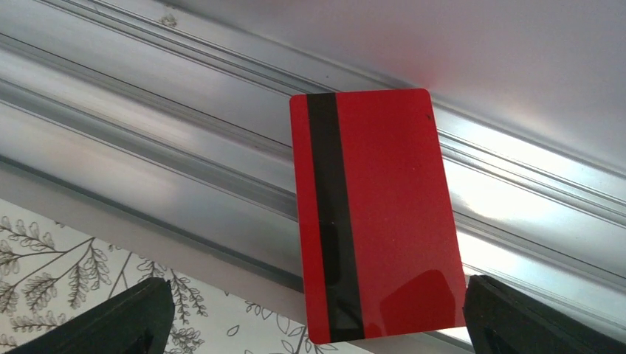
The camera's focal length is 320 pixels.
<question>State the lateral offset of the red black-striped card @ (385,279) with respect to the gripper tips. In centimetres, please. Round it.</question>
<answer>2 right</answer>
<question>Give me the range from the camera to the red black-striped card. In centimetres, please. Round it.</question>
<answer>10</answer>
